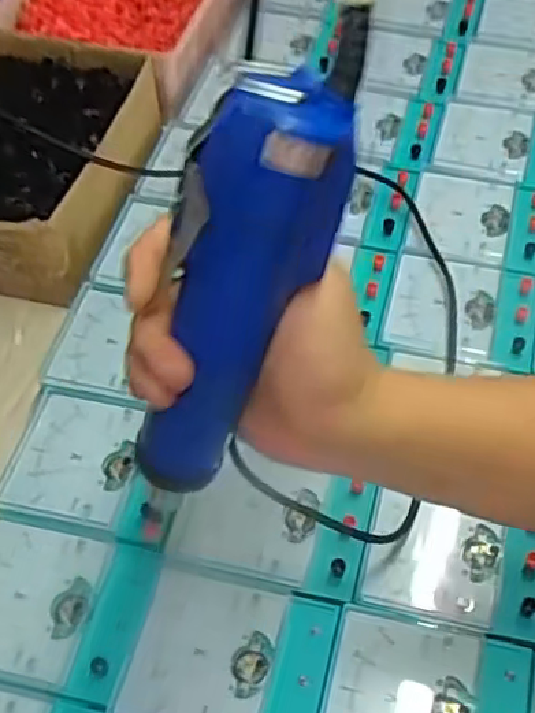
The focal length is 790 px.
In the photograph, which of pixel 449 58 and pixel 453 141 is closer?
pixel 453 141

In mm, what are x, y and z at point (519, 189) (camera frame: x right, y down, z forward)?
(214, -138, 688)

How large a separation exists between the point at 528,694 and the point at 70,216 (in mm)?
476

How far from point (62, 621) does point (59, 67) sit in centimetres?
51.2

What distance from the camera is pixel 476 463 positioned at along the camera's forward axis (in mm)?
326

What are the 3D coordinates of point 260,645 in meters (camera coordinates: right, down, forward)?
(-0.004, 0.169, 0.442)

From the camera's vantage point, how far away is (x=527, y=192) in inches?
26.98

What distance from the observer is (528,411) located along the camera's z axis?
0.325 m

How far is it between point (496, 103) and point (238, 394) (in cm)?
53.2

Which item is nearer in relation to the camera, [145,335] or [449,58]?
[145,335]

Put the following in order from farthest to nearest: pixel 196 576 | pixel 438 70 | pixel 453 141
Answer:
pixel 438 70 > pixel 453 141 > pixel 196 576

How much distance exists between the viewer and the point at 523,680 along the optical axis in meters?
0.420

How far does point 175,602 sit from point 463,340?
28.3cm

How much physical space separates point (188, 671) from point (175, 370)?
8.34 inches

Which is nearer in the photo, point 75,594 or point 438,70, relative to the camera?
point 75,594

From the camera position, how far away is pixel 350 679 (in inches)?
16.66

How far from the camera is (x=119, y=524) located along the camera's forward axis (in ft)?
1.620

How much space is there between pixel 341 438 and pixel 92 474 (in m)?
0.251

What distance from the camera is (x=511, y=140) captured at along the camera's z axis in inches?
28.57

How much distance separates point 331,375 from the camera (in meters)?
0.306

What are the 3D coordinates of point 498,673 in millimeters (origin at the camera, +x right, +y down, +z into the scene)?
(132, 181, 423)

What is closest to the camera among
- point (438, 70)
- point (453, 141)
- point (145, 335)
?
point (145, 335)

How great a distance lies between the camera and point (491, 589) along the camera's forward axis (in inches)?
17.96
